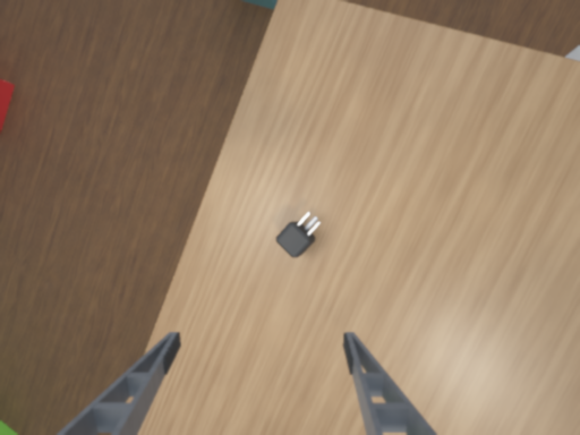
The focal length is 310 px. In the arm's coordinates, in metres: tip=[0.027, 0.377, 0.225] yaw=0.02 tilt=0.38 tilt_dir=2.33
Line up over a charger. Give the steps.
Charger: at (297, 237)
Spot straight below the gripper: (327, 263)
Offset right in the image ≈ -0.022 m
Offset up in the image ≈ 0.027 m
Image right, in the arm's axes = (cos(yaw), sin(yaw)) = (cos(0.02), sin(0.02)) = (1.000, 0.020)
Image up, in the arm's axes = (-sin(yaw), cos(yaw)) = (-0.020, 1.000)
Move = offset right × image right + offset up × image up = -0.022 × (1.000, 0.020) + 0.027 × (-0.020, 1.000) = (-0.023, 0.027) m
Target = tip + move = (0.027, 0.377) + (-0.023, 0.027) = (0.004, 0.404) m
Distance to move = √((-0.023)² + 0.027²) = 0.035 m
Already lined up (within 0.02 m)? 0.035 ≥ 0.02, so no
